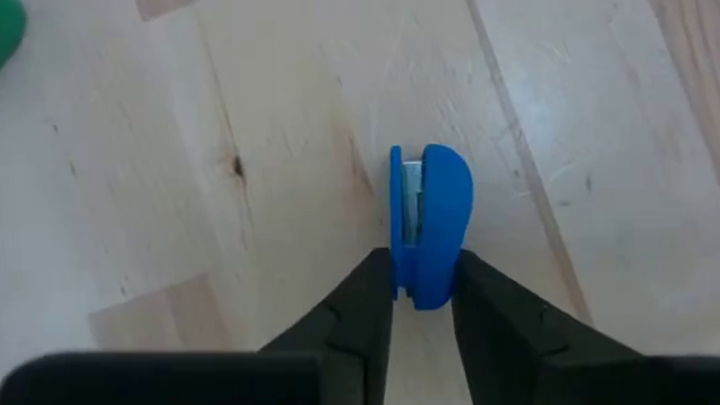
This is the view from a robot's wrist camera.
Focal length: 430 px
How far from the camera would you say the point at (549,74) is? Use a full sentence.

From the lens, the point at (549,74) is about 11.1 centimetres away.

Is a small blue stapler in the frame? Return a boolean.

True

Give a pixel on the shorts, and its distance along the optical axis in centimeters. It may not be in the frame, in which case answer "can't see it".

can't see it

Need depth of the point at (269,189) from the camera. Use a full sentence.

The image puts the point at (269,189) at a depth of 12.1 centimetres.

